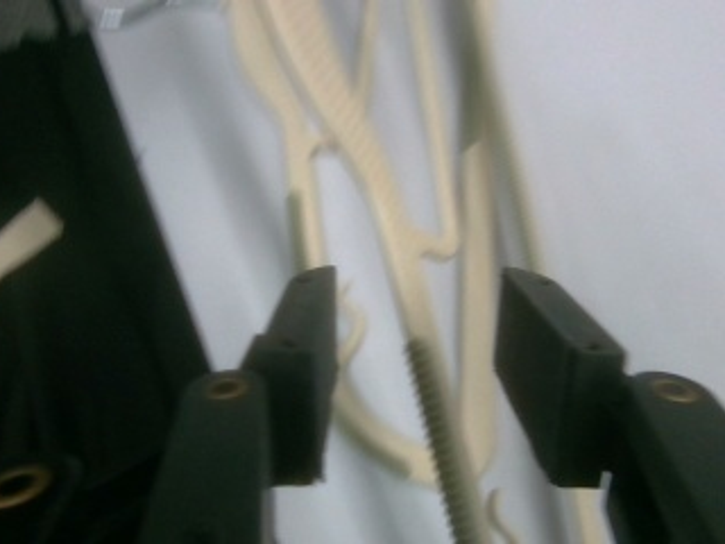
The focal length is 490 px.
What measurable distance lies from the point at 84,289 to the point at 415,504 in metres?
0.207

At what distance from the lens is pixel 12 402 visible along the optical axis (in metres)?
0.261

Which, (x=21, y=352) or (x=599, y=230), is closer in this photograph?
(x=599, y=230)

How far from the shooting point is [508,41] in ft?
0.755

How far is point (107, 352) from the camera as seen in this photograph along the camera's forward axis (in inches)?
10.36

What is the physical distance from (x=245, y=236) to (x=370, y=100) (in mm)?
84

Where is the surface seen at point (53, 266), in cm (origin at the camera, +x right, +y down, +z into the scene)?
(-16.8, -0.3, 27.0)

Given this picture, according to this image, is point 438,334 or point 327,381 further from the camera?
point 438,334

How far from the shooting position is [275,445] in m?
0.076

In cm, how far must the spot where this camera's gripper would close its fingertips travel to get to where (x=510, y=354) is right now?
2.7

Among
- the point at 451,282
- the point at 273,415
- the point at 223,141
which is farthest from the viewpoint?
the point at 223,141

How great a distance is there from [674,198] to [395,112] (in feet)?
0.413

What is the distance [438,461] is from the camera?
0.177 meters

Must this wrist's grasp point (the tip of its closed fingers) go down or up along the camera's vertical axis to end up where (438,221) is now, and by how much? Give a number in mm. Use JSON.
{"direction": "up", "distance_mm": 28}

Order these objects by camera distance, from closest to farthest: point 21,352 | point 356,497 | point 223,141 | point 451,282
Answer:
point 356,497, point 451,282, point 223,141, point 21,352

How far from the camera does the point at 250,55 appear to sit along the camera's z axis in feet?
0.759

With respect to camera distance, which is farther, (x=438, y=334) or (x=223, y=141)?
(x=223, y=141)

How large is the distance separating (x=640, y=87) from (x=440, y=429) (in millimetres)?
178

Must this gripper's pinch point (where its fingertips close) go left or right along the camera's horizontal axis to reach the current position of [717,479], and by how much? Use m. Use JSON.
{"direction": "right", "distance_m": 0.026}

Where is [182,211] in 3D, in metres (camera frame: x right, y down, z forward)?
(-0.076, -0.026, 0.211)

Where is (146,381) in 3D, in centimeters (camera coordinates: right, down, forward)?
(-11.3, 5.8, 26.0)

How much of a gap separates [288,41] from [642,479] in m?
0.231

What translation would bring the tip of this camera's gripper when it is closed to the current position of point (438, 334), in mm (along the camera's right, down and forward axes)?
(19, 18, 81)

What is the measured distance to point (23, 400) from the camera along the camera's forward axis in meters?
0.260

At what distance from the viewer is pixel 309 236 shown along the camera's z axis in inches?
7.93

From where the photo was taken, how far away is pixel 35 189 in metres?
0.284

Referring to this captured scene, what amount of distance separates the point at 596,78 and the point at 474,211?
0.091m
